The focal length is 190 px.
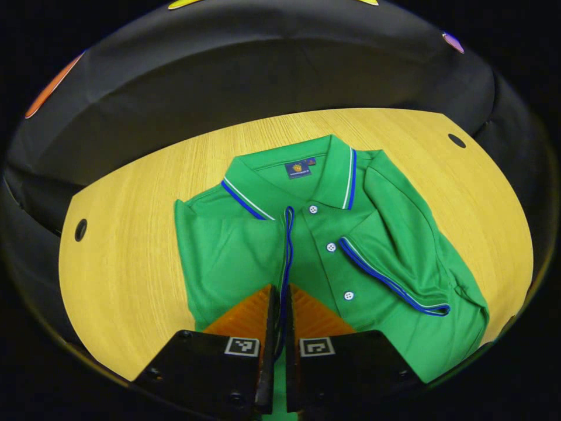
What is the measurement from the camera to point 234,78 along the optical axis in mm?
205

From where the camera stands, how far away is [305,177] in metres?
0.229

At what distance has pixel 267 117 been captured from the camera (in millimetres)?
304

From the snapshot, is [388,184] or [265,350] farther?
[388,184]

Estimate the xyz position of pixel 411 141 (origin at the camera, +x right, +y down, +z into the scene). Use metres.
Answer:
(0.228, -0.140, 0.247)

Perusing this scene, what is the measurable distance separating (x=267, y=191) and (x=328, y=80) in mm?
250

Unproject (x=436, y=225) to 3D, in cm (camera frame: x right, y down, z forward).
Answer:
(18.9, 1.9, 16.8)

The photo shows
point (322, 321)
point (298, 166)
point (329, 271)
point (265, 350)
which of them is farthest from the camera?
point (298, 166)

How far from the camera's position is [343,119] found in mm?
291

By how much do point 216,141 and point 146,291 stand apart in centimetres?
27.9

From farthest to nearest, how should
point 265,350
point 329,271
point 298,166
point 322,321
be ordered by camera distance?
point 298,166
point 329,271
point 322,321
point 265,350

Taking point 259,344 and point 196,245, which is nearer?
point 259,344

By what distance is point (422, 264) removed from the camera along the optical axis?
0.149 meters

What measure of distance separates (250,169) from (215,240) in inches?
4.49

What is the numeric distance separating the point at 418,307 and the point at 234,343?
18.0 centimetres

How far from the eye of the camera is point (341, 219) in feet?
0.627

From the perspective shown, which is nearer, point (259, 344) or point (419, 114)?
point (259, 344)

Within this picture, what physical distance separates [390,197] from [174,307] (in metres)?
0.285

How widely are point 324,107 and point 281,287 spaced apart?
347 mm

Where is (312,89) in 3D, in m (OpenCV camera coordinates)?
(0.054, -0.238, 0.256)

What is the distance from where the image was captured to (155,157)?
0.940ft

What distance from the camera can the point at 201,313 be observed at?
5.97 inches

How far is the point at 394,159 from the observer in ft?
0.758
